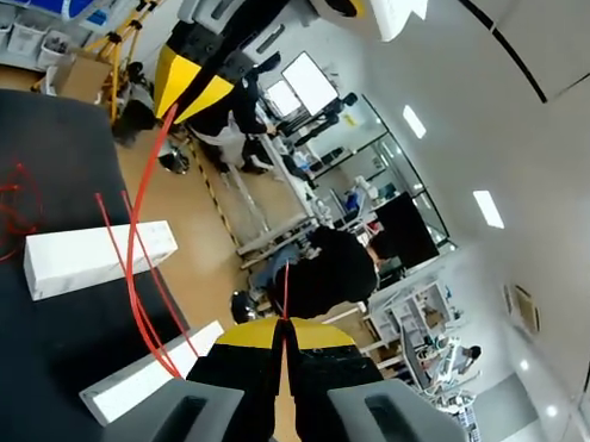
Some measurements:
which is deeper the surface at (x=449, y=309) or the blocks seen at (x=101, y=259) The surface at (x=449, y=309).
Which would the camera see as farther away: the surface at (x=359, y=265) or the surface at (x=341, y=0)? The surface at (x=359, y=265).
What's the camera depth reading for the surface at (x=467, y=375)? Around 10ft.
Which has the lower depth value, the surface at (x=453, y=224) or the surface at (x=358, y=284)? The surface at (x=358, y=284).
